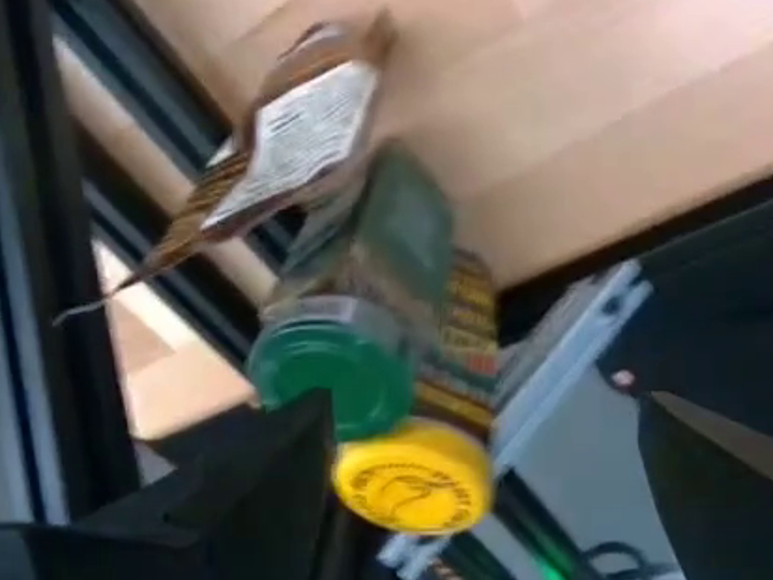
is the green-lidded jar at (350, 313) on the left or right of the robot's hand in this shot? left
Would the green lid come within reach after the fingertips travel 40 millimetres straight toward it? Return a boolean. false
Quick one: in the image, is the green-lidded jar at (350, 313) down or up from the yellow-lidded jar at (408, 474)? up
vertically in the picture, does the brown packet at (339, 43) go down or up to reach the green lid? down
